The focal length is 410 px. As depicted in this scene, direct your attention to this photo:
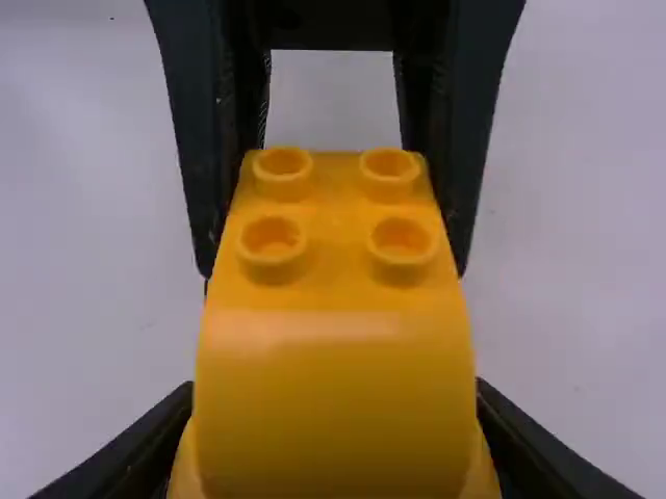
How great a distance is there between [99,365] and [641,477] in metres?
0.14

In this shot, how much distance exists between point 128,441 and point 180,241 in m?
0.09

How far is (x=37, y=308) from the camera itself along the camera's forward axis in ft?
0.41

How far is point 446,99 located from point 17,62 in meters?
0.25

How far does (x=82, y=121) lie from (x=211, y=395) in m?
0.18

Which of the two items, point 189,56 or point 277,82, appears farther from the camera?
point 277,82

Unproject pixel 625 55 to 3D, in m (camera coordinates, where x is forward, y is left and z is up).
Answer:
(0.234, -0.169, 0.115)

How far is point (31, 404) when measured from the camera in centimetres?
10.7

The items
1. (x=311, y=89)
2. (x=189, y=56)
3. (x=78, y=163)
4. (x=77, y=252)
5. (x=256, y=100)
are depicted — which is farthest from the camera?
(x=311, y=89)

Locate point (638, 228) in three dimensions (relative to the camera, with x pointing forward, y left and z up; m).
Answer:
(0.151, -0.113, 0.010)

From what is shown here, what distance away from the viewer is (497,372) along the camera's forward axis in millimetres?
115

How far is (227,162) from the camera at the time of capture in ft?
0.21

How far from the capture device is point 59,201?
0.15 meters

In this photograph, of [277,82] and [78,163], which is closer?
[78,163]

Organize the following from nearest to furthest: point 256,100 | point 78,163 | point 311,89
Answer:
point 256,100
point 78,163
point 311,89

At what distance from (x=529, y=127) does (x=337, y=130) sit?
89 mm

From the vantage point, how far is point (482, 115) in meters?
0.06

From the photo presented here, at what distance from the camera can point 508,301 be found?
0.13 meters

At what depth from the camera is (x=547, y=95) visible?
0.677 feet

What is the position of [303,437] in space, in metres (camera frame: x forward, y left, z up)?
(0.051, 0.004, -0.023)

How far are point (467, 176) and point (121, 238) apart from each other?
12.4 centimetres

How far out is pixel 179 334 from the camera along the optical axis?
0.12 metres

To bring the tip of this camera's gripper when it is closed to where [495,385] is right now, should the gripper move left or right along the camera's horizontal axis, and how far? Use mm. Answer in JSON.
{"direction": "right", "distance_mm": 44}

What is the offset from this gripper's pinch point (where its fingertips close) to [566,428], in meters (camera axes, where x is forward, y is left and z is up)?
(0.011, -0.060, -0.011)

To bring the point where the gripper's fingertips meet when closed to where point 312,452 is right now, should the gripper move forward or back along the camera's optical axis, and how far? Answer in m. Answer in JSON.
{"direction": "back", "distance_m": 0.044}

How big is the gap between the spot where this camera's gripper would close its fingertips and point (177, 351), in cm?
5.2
